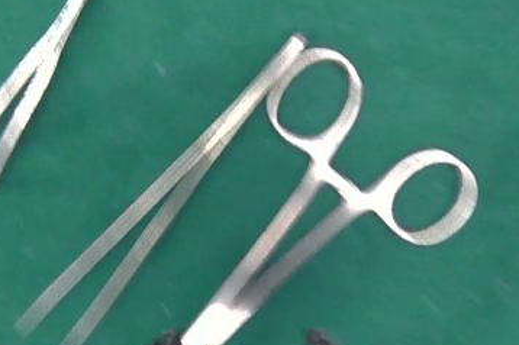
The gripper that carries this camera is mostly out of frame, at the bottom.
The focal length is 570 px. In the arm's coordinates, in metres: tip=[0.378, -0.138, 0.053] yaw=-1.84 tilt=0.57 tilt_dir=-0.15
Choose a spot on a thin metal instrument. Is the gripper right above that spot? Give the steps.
Thin metal instrument: at (244, 293)
Where the gripper would land: (259, 289)
Offset right in the picture ≈ -0.006 m
Offset up in the picture ≈ -0.002 m
Picture right, in the arm's axes = (cos(yaw), sin(yaw)) = (cos(-1.84), sin(-1.84)) = (-0.266, -0.964)
Picture up, in the arm's axes = (-sin(yaw), cos(yaw)) = (0.964, -0.266)
Move = offset right × picture right + offset up × picture up = -0.006 × (-0.266, -0.964) + (-0.002) × (0.964, -0.266) = (0.000, 0.006) m
Target = tip + move = (0.378, -0.138) + (0.000, 0.006) = (0.378, -0.132) m
Distance to move = √(0.000² + 0.006²) = 0.006 m
Lined up (within 0.02 m)? 0.006 < 0.02, so yes
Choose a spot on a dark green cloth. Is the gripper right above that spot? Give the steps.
Dark green cloth: at (511, 25)
Where the gripper would land: (259, 289)
Offset right in the picture ≈ 0.069 m
Offset up in the picture ≈ 0.080 m
Picture right, in the arm's axes = (cos(yaw), sin(yaw)) = (cos(-1.84), sin(-1.84)) = (-0.266, -0.964)
Picture up, in the arm's axes = (-sin(yaw), cos(yaw)) = (0.964, -0.266)
Move = offset right × picture right + offset up × picture up = 0.069 × (-0.266, -0.964) + 0.080 × (0.964, -0.266) = (0.059, -0.088) m
Target = tip + move = (0.378, -0.138) + (0.059, -0.088) = (0.437, -0.226) m
Distance to move = √(0.059² + (-0.088)²) = 0.106 m
Lined up (within 0.02 m)? 0.106 ≥ 0.02, so no
